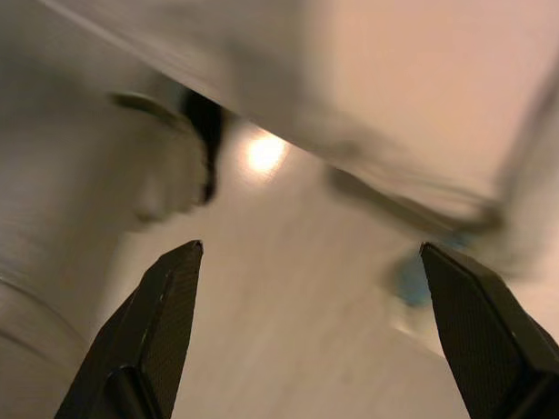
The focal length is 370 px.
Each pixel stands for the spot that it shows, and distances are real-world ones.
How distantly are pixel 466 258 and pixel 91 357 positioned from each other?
8.4 centimetres

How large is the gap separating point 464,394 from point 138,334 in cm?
7.4

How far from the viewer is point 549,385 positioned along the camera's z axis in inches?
2.58

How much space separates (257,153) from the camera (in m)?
0.586

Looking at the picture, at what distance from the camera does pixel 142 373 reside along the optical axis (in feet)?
0.218

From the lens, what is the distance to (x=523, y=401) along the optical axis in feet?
0.226

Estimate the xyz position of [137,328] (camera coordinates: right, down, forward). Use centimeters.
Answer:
(-2.8, 2.3, 7.1)

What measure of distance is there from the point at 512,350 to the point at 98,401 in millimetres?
76

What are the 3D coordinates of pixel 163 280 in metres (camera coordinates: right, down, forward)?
(-0.026, 0.016, 0.083)

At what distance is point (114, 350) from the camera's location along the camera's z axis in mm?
67

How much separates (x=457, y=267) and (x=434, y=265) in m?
0.012

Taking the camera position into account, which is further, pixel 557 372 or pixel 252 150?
pixel 252 150

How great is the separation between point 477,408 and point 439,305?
0.092 ft

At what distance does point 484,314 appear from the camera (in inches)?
3.14

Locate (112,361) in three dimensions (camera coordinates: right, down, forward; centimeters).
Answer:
(-3.0, 2.7, 6.5)

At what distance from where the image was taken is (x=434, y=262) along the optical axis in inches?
3.89

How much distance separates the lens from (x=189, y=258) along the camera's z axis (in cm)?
9.7

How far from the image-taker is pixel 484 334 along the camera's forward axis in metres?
0.080

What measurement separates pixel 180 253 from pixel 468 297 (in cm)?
7.2
